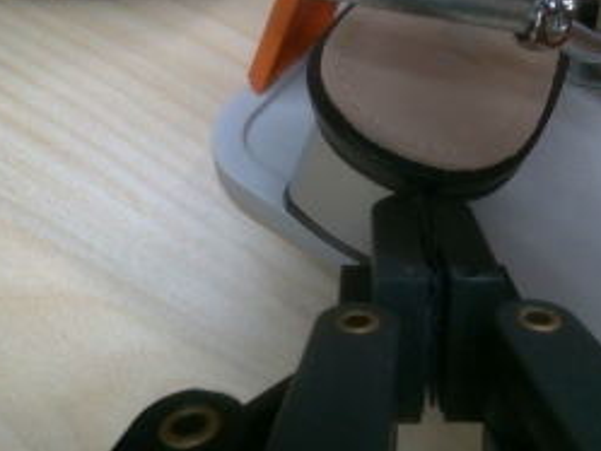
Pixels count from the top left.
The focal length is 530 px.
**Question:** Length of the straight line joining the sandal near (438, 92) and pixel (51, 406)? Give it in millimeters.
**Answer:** approximately 117 millimetres

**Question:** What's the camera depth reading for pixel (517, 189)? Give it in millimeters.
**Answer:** approximately 150 millimetres

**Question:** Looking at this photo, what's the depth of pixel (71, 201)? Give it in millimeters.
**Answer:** approximately 159 millimetres

